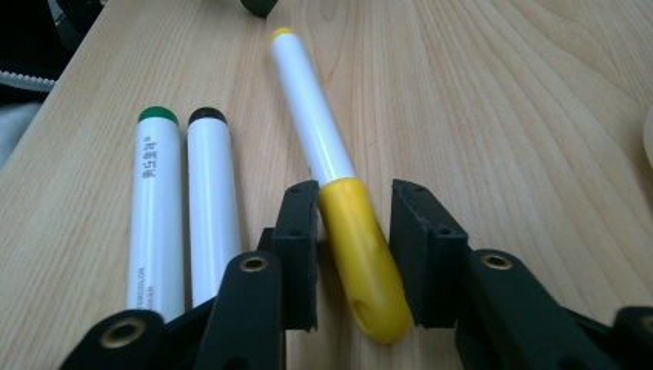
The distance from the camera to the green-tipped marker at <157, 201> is 10.3 centimetres.
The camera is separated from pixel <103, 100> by 14.7 centimetres.
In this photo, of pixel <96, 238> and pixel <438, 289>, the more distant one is pixel <96, 238>.
